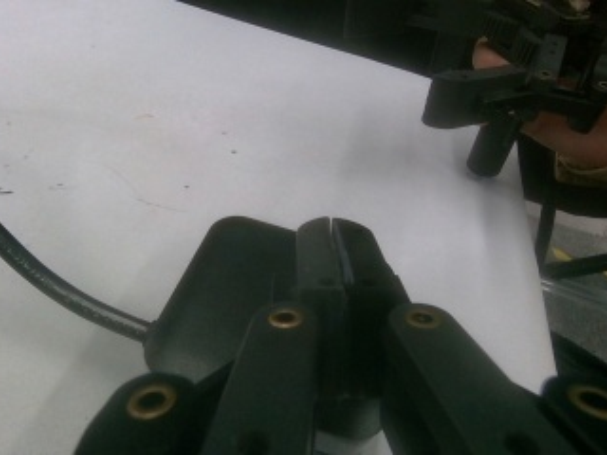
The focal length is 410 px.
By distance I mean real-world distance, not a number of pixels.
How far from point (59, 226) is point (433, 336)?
0.181 meters

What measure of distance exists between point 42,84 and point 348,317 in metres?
0.287

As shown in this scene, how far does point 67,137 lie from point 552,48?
0.830 ft

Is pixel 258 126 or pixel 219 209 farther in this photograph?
pixel 258 126

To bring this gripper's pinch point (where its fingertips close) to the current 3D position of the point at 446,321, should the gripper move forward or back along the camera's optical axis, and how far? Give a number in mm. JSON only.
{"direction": "back", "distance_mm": 42}

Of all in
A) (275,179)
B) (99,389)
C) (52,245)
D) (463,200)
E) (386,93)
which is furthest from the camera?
(386,93)

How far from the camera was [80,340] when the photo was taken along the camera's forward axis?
15.1cm

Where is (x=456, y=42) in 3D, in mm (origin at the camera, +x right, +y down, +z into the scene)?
(90, -109, 244)

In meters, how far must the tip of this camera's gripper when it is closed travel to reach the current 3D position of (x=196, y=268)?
0.036

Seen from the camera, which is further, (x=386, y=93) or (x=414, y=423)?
(x=386, y=93)

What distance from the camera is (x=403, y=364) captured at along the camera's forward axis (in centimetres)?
6.5

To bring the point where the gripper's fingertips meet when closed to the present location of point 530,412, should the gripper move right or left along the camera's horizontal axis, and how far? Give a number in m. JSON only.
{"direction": "right", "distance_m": 0.022}

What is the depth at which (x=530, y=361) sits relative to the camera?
0.624 ft

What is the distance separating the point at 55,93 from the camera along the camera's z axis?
26.4cm

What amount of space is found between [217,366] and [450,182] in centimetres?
24.2

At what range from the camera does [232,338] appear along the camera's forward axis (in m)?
0.101

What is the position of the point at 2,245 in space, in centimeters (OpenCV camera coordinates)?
(-10.0, 0.6, 13.3)

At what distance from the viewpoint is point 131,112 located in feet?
0.878

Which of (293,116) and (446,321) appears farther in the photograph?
(293,116)

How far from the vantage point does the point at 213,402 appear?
0.209 ft

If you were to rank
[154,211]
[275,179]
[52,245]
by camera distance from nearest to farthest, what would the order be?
[52,245], [154,211], [275,179]

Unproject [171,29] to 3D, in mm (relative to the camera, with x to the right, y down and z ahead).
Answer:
(-125, -187, 383)

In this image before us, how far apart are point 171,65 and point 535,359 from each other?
1.045 feet

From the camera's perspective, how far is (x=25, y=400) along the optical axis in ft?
0.433

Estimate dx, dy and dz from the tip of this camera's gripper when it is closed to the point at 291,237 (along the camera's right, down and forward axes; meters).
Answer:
(-0.010, -0.005, 0.006)

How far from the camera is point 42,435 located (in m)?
0.127

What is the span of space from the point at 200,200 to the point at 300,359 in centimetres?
17.1
